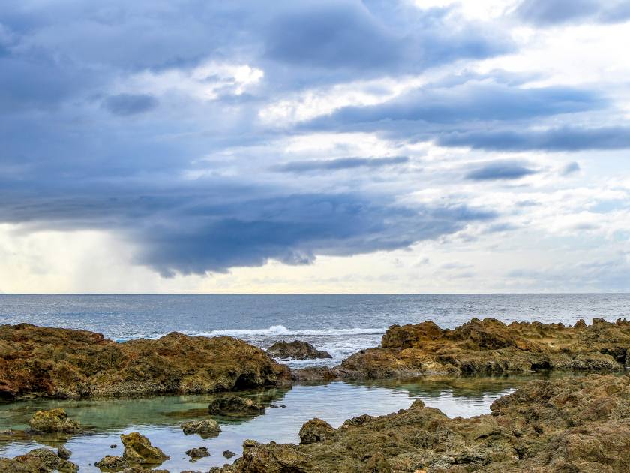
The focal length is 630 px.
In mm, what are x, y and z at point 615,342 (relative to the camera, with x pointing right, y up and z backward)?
(18442, -6516, -38938)

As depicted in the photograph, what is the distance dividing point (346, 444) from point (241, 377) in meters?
16.6

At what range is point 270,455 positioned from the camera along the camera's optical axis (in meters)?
11.0

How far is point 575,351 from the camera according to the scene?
37.3 m

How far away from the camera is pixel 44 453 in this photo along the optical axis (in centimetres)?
1486

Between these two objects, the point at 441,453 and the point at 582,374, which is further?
the point at 582,374

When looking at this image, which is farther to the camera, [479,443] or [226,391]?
[226,391]

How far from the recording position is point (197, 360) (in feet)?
99.2

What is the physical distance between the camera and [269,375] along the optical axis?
30359mm

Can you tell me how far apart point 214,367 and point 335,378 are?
6580 millimetres

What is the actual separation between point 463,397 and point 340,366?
9.58 meters

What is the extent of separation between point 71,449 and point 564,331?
35.3m

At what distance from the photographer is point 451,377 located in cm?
3253

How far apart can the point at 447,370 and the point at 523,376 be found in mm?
3827

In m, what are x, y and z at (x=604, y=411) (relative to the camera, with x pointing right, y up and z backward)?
(6.25, -3.76, -13.68)

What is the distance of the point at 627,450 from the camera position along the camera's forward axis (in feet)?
32.2

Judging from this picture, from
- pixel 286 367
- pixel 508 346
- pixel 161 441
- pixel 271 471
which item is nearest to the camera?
pixel 271 471

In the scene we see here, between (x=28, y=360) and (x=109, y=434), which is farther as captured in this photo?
(x=28, y=360)

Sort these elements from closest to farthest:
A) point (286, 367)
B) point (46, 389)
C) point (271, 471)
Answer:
1. point (271, 471)
2. point (46, 389)
3. point (286, 367)

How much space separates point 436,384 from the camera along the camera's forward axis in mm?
29656

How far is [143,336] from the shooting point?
237 ft

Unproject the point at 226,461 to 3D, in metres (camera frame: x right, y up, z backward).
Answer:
(-2.19, -5.54, -15.63)

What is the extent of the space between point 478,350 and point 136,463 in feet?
86.7
